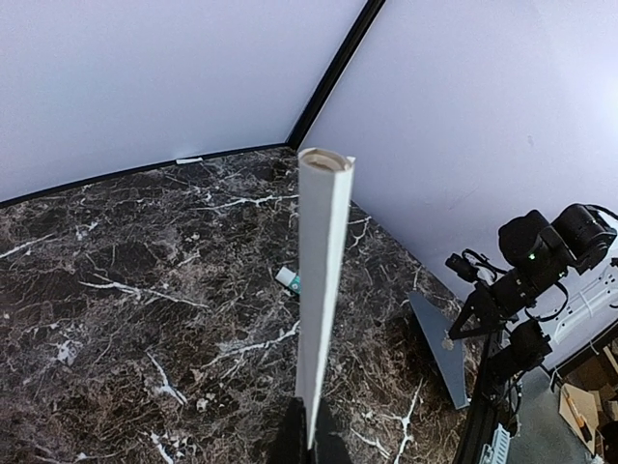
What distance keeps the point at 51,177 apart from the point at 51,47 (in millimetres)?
210

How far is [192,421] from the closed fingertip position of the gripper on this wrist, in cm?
27.5

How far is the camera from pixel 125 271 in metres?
0.39

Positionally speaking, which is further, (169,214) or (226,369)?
(169,214)

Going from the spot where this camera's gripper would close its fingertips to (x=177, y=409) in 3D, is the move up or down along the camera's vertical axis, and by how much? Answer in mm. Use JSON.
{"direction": "down", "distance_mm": 130}

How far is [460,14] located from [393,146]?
384mm

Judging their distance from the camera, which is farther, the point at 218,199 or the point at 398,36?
the point at 398,36

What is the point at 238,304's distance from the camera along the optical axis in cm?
44.0

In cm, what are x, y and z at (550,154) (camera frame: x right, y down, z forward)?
(56.1, -17.8, 58.3)

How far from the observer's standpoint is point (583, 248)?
31.8 centimetres

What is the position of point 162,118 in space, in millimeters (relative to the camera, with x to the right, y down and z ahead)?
(-244, -203, 529)

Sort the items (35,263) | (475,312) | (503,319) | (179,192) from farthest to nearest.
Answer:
(179,192) → (475,312) → (503,319) → (35,263)

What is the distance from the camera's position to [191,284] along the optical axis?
1.400 feet

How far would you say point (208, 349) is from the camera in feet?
1.21

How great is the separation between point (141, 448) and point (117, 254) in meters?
0.25

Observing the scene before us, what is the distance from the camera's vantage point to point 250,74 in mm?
622

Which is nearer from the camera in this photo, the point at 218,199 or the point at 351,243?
the point at 218,199

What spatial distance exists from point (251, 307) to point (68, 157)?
0.37 meters

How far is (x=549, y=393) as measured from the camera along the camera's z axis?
62.3cm

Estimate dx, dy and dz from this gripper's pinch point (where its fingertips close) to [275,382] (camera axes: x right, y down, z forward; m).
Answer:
(-0.033, 0.128, 0.287)

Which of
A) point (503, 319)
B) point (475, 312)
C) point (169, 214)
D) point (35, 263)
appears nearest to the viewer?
point (35, 263)

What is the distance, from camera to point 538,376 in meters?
0.66

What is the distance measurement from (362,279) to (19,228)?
57.3 cm

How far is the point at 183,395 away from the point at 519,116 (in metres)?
0.81

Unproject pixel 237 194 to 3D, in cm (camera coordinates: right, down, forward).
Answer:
(-12.0, -7.3, 61.8)

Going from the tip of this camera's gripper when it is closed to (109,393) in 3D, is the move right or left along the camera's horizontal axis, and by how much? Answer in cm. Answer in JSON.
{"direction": "left", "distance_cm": 19.7}

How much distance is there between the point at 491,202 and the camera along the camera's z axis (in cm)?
69.9
